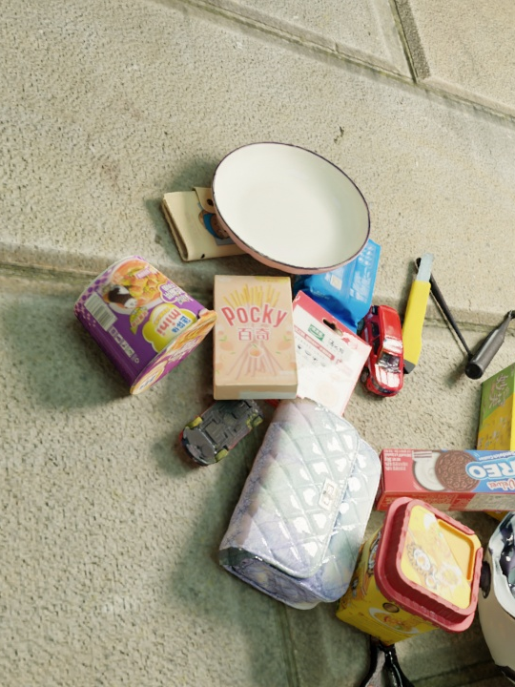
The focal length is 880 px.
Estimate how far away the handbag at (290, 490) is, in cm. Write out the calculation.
Edges: (344, 418), (271, 597)
True size ≈ 19.7 cm
Apparent size = √((344 - 271)² + (597 - 418)²) = 193 px
Depth = focal length · true size / apparent size = 880 · 19.7 / 193 = 89.8 cm
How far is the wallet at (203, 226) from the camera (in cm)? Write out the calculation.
Edges: (163, 194), (244, 253)
True size ≈ 11.5 cm
Apparent size = √((244 - 163)² + (253 - 194)²) = 100 px
Depth = focal length · true size / apparent size = 880 · 11.5 / 100 = 101.2 cm
